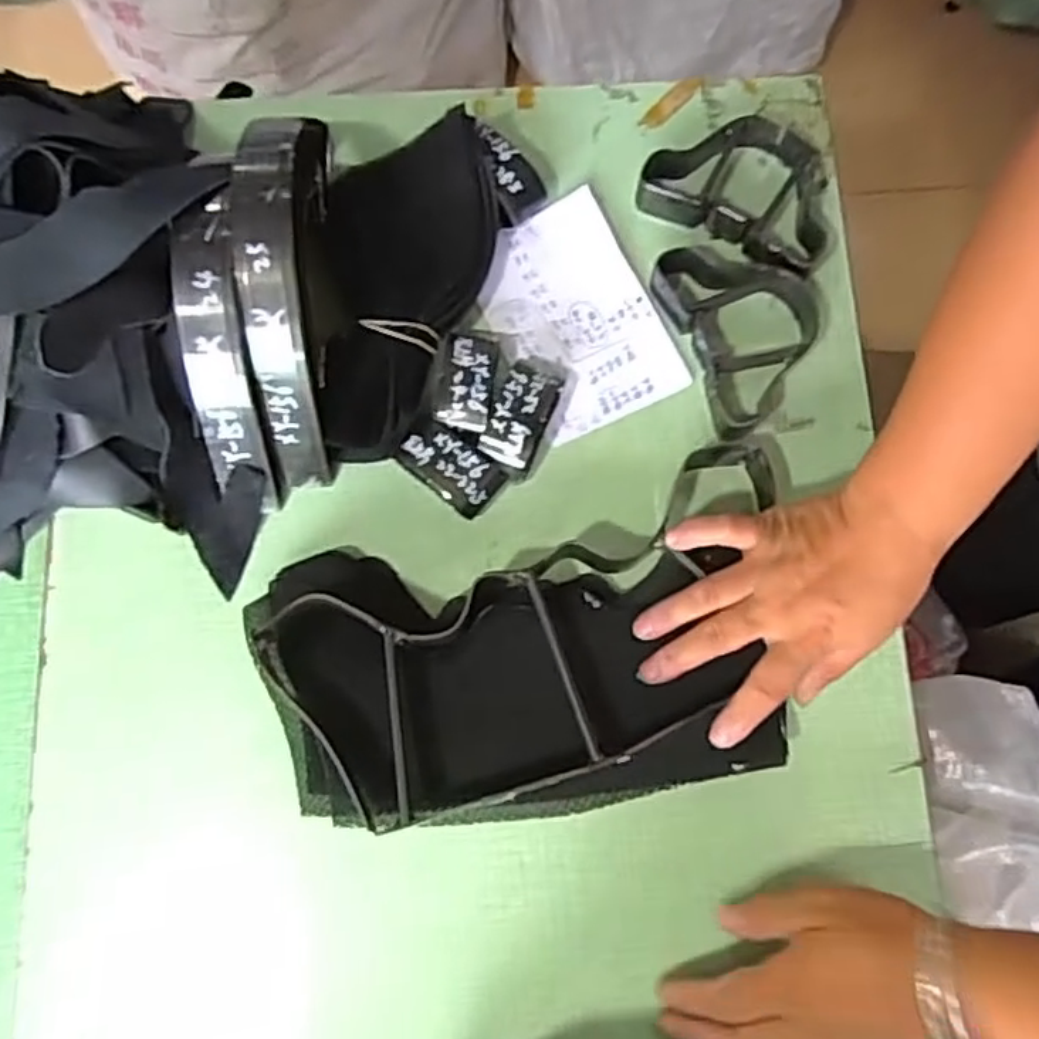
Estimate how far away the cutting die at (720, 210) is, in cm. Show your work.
Edge pixels: (644, 164), (828, 245)
True size ≈ 13.5 cm
Apparent size = √((828 − 644)² + (245 − 164)²) = 201 px
Focal length ≈ 860 px
Distance = focal length × true size ÷ apparent size = 860 × 13.5 ÷ 201 = 57.8 cm
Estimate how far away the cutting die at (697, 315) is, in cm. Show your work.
Edge pixels: (719, 252), (720, 438)
True size ≈ 11.9 cm
Apparent size = √((720 − 719)² + (438 − 252)²) = 186 px
Distance = focal length × true size ÷ apparent size = 860 × 11.9 ÷ 186 = 55.0 cm
